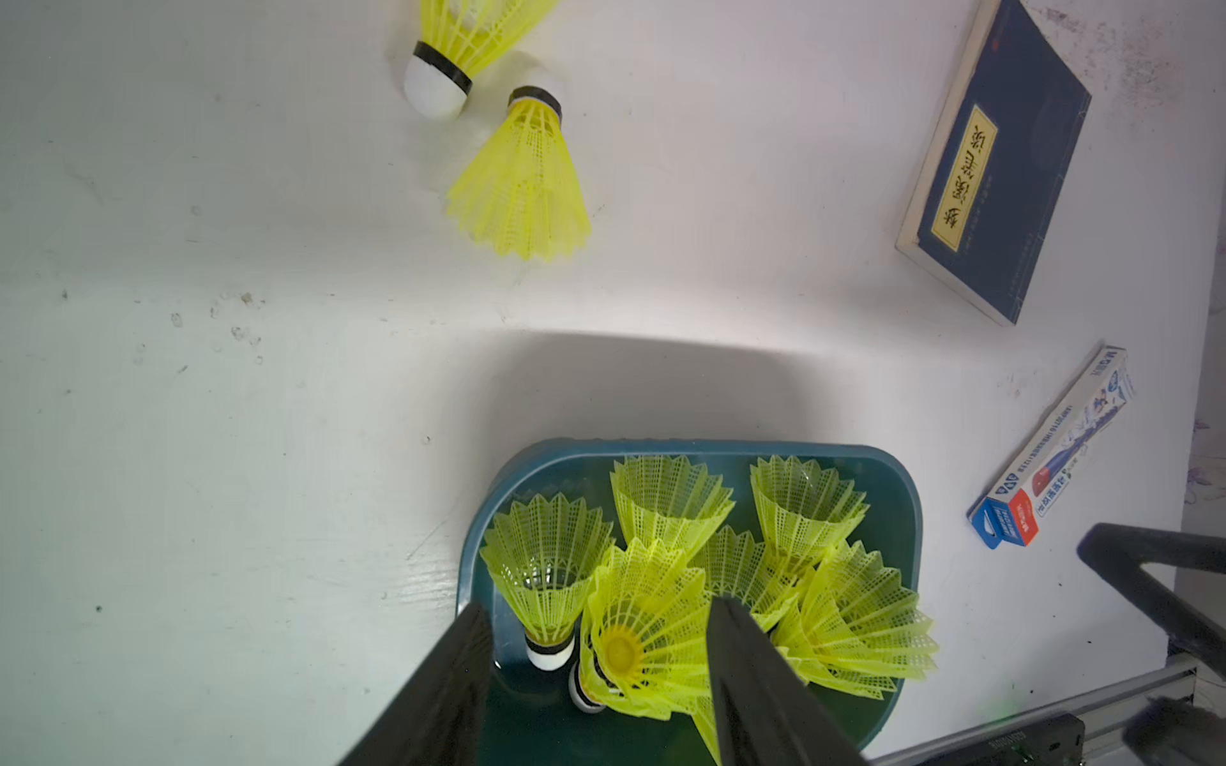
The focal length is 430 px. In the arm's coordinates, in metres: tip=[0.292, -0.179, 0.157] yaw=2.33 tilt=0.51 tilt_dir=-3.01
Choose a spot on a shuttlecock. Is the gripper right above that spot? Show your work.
Shuttlecock: at (546, 546)
Spot straight below the gripper: (522, 461)
Error right in the picture ≈ 0.008 m
Error up in the picture ≈ -0.035 m
Picture right, in the arm's axes = (cos(yaw), sin(yaw)) = (cos(2.33), sin(2.33)) = (-0.688, 0.725)
Picture up, in the arm's axes = (-sin(yaw), cos(yaw)) = (-0.725, -0.688)
Move = error right * picture right + error up * picture up = 0.008 * (-0.688, 0.725) + (-0.035) * (-0.725, -0.688) = (0.020, 0.030) m
New position = tip + move = (0.292, -0.179) + (0.020, 0.030) = (0.312, -0.149) m
Length of the move = sqrt(0.020^2 + 0.030^2) = 0.036 m
Lined up (within 0.02 m)? 0.036 >= 0.02, so no
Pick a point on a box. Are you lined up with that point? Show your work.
Box: at (1023, 493)
Spot straight below the gripper: (522, 461)
Error right in the picture ≈ 0.383 m
Error up in the picture ≈ -0.050 m
Picture right, in the arm's axes = (cos(yaw), sin(yaw)) = (cos(2.33), sin(2.33)) = (-0.688, 0.725)
Picture up, in the arm's axes = (-sin(yaw), cos(yaw)) = (-0.725, -0.688)
Move = error right * picture right + error up * picture up = 0.383 * (-0.688, 0.725) + (-0.050) * (-0.725, -0.688) = (-0.227, 0.312) m
New position = tip + move = (0.292, -0.179) + (-0.227, 0.312) = (0.065, 0.133) m
Length of the move = sqrt((-0.227)^2 + 0.312^2) = 0.386 m
Lined up (within 0.02 m)? 0.386 >= 0.02, so no
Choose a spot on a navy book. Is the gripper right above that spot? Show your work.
Navy book: at (1011, 120)
Spot straight below the gripper: (522, 461)
Error right in the picture ≈ 0.350 m
Error up in the picture ≈ 0.209 m
Picture right, in the arm's axes = (cos(yaw), sin(yaw)) = (cos(2.33), sin(2.33)) = (-0.688, 0.725)
Picture up, in the arm's axes = (-sin(yaw), cos(yaw)) = (-0.725, -0.688)
Move = error right * picture right + error up * picture up = 0.350 * (-0.688, 0.725) + 0.209 * (-0.725, -0.688) = (-0.392, 0.110) m
New position = tip + move = (0.292, -0.179) + (-0.392, 0.110) = (-0.100, -0.069) m
Length of the move = sqrt((-0.392)^2 + 0.110^2) = 0.407 m
Lined up (within 0.02 m)? 0.407 >= 0.02, so no
